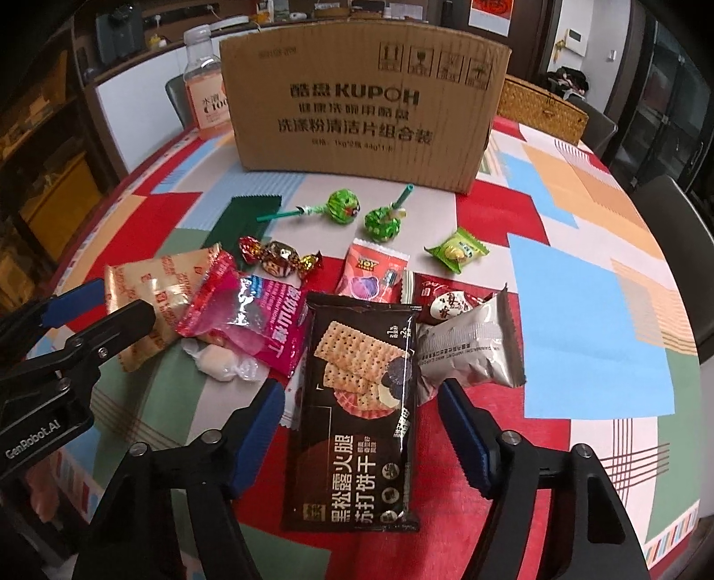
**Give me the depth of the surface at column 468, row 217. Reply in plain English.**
Seen from the camera, the surface at column 468, row 217 lies at a depth of 21.9 cm.

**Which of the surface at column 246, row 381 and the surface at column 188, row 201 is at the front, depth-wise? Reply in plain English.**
Out of the surface at column 246, row 381 and the surface at column 188, row 201, closest to the camera is the surface at column 246, row 381.

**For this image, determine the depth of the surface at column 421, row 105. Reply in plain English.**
Looking through the camera, the surface at column 421, row 105 is about 16.6 cm away.

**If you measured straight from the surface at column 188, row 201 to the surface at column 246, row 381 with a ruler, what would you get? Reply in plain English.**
From the surface at column 188, row 201 to the surface at column 246, row 381 it is 20.9 cm.

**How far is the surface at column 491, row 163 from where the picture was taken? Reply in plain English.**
The surface at column 491, row 163 has a depth from the camera of 28.2 cm.

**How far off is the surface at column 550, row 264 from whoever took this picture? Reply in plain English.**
From the viewpoint of this photo, the surface at column 550, row 264 is 19.7 cm away.

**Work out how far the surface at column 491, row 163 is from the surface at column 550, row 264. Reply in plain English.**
Between the surface at column 491, row 163 and the surface at column 550, row 264, the distance is 16.6 cm.

